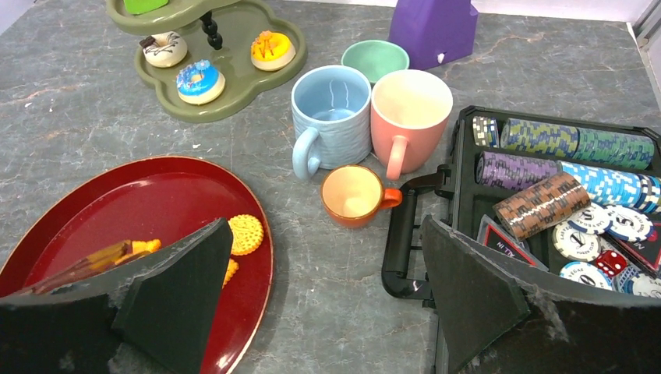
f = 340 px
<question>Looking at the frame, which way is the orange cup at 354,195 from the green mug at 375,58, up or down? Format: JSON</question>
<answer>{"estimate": "down"}</answer>
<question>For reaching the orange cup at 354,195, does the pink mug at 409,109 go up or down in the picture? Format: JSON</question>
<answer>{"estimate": "down"}</answer>
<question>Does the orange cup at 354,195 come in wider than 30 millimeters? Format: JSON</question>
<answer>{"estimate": true}</answer>
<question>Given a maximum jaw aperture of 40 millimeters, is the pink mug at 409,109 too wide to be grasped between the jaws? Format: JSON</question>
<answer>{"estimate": true}</answer>
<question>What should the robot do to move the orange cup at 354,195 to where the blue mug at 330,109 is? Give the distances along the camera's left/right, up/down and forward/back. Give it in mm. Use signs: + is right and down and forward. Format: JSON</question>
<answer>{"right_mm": -24, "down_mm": -111, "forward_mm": 90}</answer>
